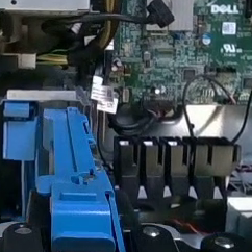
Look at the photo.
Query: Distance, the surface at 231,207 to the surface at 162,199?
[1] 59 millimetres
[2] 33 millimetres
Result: [1] 59 millimetres
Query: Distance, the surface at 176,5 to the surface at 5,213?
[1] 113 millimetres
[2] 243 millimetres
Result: [2] 243 millimetres
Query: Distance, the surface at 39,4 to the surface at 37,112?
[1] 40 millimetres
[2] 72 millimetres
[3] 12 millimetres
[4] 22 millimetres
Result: [2] 72 millimetres
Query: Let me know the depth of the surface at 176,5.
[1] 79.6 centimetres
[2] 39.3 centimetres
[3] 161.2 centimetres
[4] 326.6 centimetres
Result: [2] 39.3 centimetres
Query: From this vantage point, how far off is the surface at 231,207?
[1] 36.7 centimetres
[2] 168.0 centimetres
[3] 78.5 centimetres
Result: [1] 36.7 centimetres
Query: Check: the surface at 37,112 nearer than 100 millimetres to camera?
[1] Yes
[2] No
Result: [2] No
